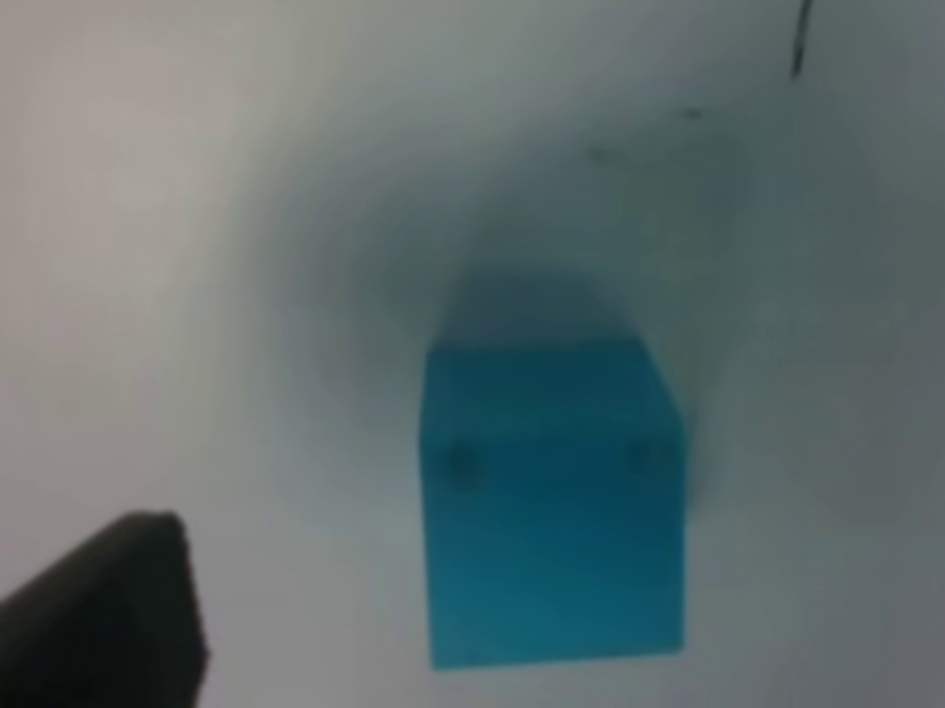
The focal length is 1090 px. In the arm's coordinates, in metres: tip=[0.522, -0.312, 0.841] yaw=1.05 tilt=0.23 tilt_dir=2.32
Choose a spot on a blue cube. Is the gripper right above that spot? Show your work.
Blue cube: pixel (552, 446)
Where the gripper would land: (568, 437)
Offset right in the image ~ -0.002 m
Offset up in the image ~ -0.001 m
Image right, in the arm's axes = (cos(yaw), sin(yaw)) = (cos(1.05), sin(1.05)) = (0.498, 0.867)
Image up, in the arm's axes = (-sin(yaw), cos(yaw)) = (-0.867, 0.498)
Move = offset right * image right + offset up * image up = -0.002 * (0.498, 0.867) + (-0.001) * (-0.867, 0.498) = (0.000, -0.002) m
New position = tip + move = (0.522, -0.312) + (0.000, -0.002) = (0.522, -0.314) m
Length of the move = sqrt(0.000**2 + (-0.002)**2) = 0.002 m
Lined up (within 0.02 m)? 0.002 < 0.02, so yes
